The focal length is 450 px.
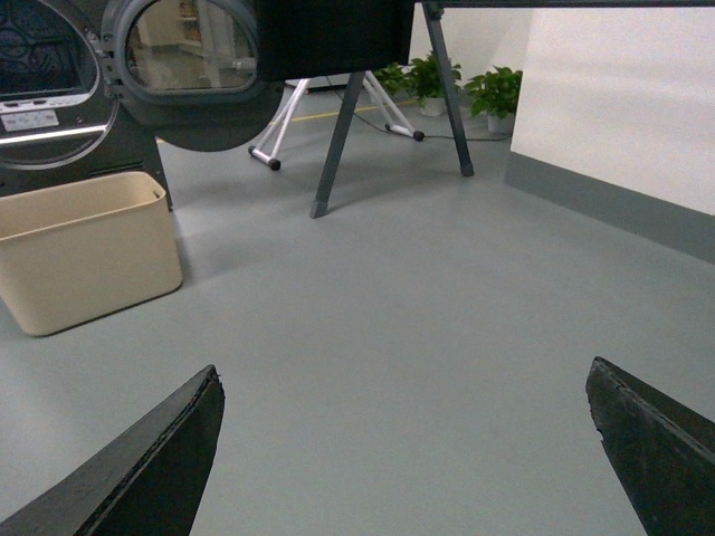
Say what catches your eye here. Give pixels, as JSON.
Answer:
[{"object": "hamper", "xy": [84, 251]}, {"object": "hanger leg", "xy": [340, 139]}]

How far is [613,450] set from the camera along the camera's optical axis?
0.09m

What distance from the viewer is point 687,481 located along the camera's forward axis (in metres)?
0.07

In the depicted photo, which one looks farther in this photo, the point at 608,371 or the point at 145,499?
the point at 608,371

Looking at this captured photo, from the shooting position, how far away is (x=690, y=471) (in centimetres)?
7.2

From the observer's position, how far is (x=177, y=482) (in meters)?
0.08

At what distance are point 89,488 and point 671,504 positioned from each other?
9.5 cm

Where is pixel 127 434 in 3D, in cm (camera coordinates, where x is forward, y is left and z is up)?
(7.7, 4.0, -2.8)

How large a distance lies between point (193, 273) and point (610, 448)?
1.14 meters

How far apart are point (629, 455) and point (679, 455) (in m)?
0.01

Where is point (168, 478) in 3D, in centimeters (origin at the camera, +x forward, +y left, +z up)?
(7.6, 3.3, -3.6)

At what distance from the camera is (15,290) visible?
88.6 centimetres

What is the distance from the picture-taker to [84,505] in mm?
62

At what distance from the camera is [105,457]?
0.234 ft

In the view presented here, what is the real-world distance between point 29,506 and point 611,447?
0.10 meters

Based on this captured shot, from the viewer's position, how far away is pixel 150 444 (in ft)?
0.24
